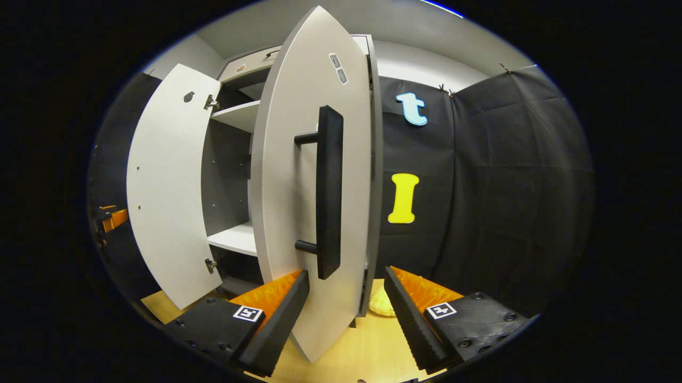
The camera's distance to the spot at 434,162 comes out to 93.2 cm.
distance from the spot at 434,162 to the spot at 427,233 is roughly 51.1 cm
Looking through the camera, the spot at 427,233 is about 97.4 cm away.
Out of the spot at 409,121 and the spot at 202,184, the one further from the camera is the spot at 409,121.
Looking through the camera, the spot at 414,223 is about 96.2 cm away.
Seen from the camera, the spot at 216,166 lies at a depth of 44.4 cm.
